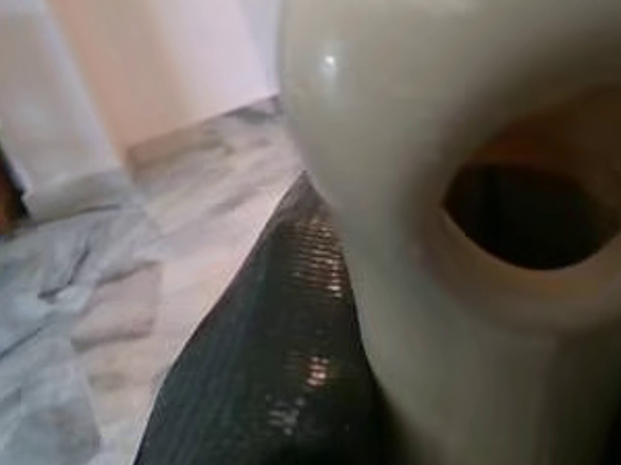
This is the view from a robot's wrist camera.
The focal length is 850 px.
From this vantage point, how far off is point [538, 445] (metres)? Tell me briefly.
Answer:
0.064 m, roughly.
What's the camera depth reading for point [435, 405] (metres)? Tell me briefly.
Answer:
Depth: 0.064 m.
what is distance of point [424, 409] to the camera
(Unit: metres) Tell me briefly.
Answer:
I'd estimate 0.065 m.
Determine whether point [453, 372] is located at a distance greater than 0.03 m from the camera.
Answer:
Yes
